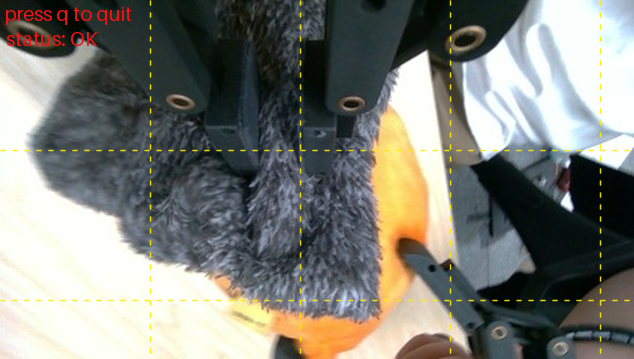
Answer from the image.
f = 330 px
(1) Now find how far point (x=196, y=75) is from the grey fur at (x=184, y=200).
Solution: 4.3 cm
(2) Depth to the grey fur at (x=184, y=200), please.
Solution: 9.3 cm
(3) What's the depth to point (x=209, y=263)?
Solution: 9.6 cm
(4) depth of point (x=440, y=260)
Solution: 31.5 cm
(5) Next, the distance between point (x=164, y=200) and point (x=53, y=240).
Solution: 15.5 cm
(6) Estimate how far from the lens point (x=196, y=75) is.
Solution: 6.3 cm
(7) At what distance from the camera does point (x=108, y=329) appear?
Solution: 24.3 cm
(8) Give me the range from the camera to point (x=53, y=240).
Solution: 19.6 cm
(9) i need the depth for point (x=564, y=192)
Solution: 138.2 cm
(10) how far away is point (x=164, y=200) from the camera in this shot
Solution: 9.7 cm
